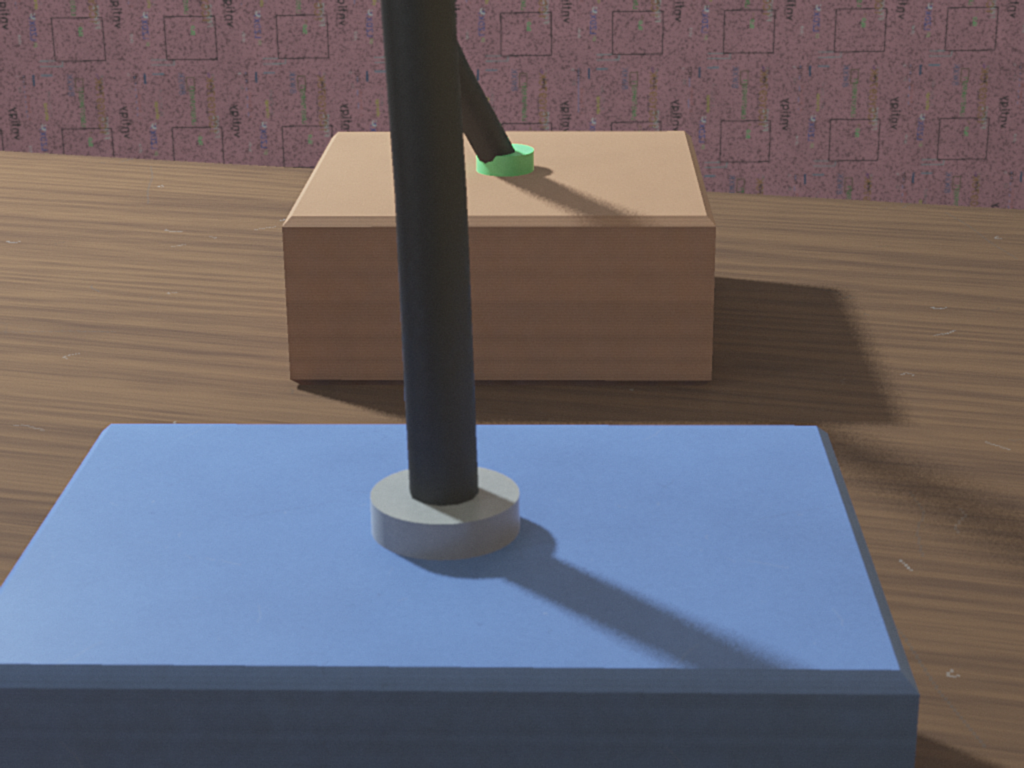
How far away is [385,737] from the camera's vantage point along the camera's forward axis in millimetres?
206

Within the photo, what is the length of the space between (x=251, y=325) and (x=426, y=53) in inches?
10.10

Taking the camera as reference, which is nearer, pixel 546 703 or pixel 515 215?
pixel 546 703

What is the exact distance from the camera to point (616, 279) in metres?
0.41

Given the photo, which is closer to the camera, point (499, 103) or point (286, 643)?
point (286, 643)

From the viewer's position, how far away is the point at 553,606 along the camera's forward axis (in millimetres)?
219

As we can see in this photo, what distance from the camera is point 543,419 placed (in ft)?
1.33

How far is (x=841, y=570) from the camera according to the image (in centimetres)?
22.7

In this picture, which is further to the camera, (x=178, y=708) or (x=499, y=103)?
(x=499, y=103)

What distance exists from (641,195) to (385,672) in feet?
0.78

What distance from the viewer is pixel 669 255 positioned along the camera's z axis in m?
0.41

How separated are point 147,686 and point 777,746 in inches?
2.79

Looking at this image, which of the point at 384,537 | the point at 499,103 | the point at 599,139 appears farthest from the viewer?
the point at 499,103

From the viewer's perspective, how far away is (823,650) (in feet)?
0.68

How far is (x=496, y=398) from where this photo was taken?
41.7cm

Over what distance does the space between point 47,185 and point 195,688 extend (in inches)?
17.13

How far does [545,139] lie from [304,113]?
281.7 cm

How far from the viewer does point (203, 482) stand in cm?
25.5

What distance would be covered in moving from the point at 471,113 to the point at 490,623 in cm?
24.0

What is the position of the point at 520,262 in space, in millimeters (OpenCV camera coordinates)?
(2, -27, 413)

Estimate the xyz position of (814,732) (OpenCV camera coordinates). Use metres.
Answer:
(0.034, 0.039, 0.205)

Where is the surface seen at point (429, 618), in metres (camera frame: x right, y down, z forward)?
(-0.010, 0.028, 0.216)

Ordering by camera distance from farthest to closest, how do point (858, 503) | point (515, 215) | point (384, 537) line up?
point (515, 215)
point (858, 503)
point (384, 537)
